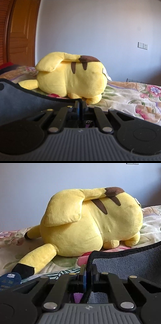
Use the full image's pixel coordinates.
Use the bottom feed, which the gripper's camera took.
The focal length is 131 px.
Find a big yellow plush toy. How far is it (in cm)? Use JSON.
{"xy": [88, 224], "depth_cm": 40.9}
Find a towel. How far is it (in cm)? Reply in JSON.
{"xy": [155, 270], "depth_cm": 18.8}
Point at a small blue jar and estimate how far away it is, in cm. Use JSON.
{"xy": [7, 281], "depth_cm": 22.0}
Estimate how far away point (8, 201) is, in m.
1.23
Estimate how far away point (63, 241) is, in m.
0.39
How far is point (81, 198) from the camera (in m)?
0.40
